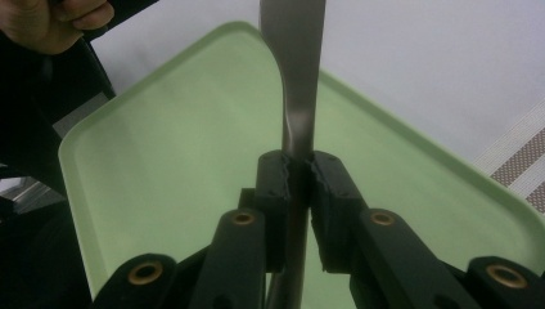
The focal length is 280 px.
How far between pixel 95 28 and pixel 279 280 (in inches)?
12.01

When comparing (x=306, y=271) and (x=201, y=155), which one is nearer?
(x=306, y=271)

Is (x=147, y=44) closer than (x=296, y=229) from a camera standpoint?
No

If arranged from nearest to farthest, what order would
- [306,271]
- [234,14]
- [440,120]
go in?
[306,271] < [440,120] < [234,14]

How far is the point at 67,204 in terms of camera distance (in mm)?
330

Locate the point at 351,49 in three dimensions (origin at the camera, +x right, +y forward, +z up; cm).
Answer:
(8.2, 28.8, 10.8)

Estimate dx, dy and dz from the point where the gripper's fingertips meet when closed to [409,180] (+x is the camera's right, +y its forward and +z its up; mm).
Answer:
(90, 87, -12)

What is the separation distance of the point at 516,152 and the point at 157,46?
412mm

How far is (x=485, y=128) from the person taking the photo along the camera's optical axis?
0.686 ft

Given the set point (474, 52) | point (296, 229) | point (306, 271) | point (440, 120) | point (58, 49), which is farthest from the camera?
point (58, 49)

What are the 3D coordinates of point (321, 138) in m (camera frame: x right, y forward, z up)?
(0.042, 0.238, 0.014)

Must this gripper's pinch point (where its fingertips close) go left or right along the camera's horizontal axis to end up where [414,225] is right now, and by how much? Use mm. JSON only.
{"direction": "right", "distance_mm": 85}

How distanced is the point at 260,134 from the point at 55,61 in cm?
29.7

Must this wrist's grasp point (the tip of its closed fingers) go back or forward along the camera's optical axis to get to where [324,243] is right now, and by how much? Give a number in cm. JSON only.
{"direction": "back", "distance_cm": 3.8}

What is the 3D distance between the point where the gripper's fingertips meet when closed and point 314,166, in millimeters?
29

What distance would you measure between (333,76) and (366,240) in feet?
0.70

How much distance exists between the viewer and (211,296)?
0.05 meters

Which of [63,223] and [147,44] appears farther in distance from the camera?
[147,44]

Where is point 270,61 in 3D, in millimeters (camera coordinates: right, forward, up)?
(-2, 306, 102)

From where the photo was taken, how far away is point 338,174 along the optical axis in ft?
0.26

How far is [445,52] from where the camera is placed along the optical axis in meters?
0.26

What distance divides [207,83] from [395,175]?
219 millimetres

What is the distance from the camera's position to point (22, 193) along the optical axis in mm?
1252

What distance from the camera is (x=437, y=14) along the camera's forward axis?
28.2 cm

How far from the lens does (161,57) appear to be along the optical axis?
37.3cm

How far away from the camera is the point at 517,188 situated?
18.2cm

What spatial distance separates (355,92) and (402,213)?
0.348ft
